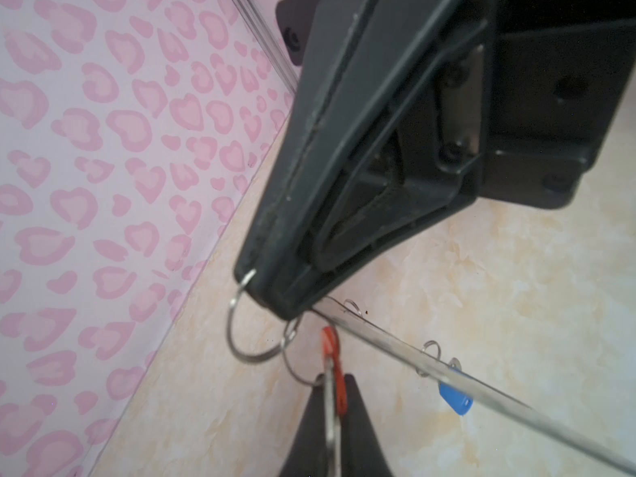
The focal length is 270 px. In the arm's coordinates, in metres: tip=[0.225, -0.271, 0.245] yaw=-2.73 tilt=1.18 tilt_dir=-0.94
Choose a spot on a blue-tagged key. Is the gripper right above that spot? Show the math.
Blue-tagged key: pixel (458, 400)
Spot straight below the gripper: (447, 433)
Error right in the image ≈ 0.016 m
Error up in the image ≈ 0.025 m
Image right, in the arm's axes = (cos(yaw), sin(yaw)) = (cos(-2.73), sin(-2.73)) = (-0.916, -0.400)
Image up, in the arm's axes = (-sin(yaw), cos(yaw)) = (0.400, -0.916)
Move = error right × image right + error up × image up = 0.016 × (-0.916, -0.400) + 0.025 × (0.400, -0.916) = (-0.005, -0.029) m
Goal = tip + move = (0.225, -0.271) + (-0.005, -0.029) = (0.220, -0.300) m
Distance to move = √((-0.005)² + (-0.029)²) = 0.029 m
Lined up (within 0.02 m)? 0.029 ≥ 0.02, so no
